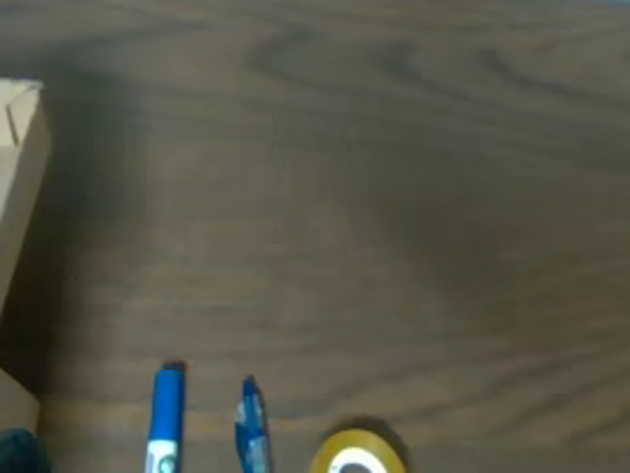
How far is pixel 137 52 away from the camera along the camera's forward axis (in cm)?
53.3

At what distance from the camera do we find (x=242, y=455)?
0.428 m

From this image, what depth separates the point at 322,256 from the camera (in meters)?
0.480

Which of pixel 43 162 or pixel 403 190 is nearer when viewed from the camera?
pixel 43 162

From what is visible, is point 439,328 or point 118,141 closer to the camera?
point 439,328

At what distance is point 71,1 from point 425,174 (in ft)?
0.896

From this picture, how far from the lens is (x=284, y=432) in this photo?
1.430 ft

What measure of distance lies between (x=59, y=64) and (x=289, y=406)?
0.899 feet

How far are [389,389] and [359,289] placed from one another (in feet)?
0.212

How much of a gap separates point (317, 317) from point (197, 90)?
178 millimetres

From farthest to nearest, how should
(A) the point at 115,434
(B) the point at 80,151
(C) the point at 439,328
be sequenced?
(B) the point at 80,151
(C) the point at 439,328
(A) the point at 115,434

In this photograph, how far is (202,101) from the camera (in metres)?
0.521

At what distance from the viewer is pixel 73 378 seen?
44.4 centimetres

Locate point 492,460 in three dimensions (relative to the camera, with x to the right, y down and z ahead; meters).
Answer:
(0.104, 0.130, 0.434)

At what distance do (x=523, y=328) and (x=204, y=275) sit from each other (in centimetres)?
19.9

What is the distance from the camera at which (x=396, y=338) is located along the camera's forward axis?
461 mm

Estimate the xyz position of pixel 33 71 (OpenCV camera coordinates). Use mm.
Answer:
(-182, -109, 521)

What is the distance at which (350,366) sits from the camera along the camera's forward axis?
1.487 feet

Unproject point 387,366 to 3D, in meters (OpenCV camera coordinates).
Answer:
(0.044, 0.077, 0.454)

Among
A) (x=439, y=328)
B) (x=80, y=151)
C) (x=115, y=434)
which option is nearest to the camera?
(x=115, y=434)

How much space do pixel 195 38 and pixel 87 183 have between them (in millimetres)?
129

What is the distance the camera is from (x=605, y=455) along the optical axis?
438 mm
